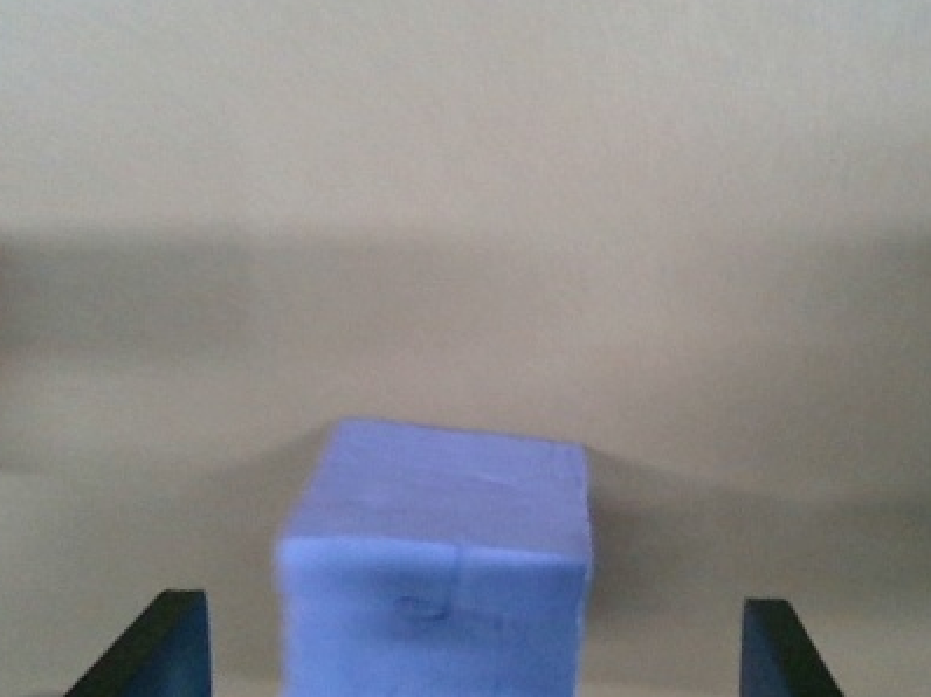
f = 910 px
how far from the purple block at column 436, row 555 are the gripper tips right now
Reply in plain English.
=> The separation between the fingertips and the purple block at column 436, row 555 measures 0.018 m.
